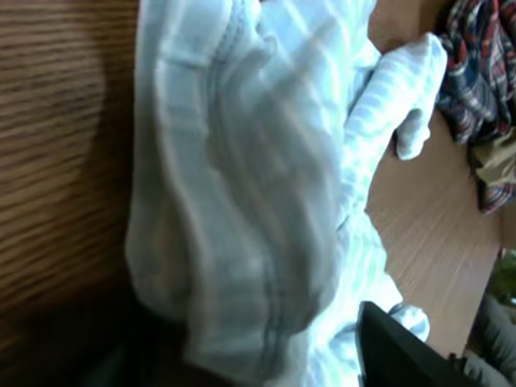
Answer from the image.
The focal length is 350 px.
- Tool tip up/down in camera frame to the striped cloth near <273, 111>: Up.
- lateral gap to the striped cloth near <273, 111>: 0.4cm to the right.
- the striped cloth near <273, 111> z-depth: 9.7cm.
